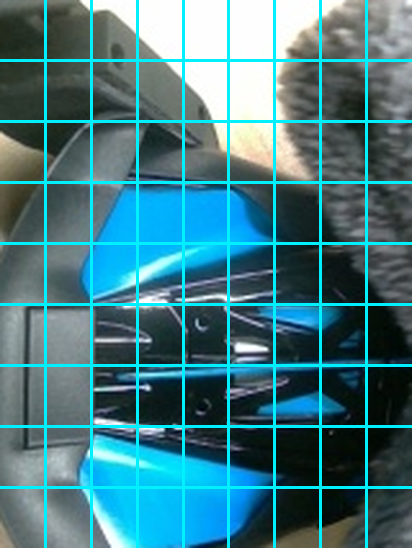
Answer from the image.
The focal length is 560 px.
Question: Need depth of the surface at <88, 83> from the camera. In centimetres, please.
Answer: around 6.4 cm

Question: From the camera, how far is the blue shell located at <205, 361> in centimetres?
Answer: around 7.3 cm

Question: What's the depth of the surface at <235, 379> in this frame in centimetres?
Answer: around 7.5 cm

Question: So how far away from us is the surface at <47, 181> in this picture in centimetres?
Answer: around 6.3 cm

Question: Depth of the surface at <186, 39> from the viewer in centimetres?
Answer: around 11.6 cm

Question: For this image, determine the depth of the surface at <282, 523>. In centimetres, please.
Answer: around 8.0 cm

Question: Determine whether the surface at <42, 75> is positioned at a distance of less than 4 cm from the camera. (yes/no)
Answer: no

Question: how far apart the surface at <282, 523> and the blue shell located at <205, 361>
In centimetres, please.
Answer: around 2.8 cm

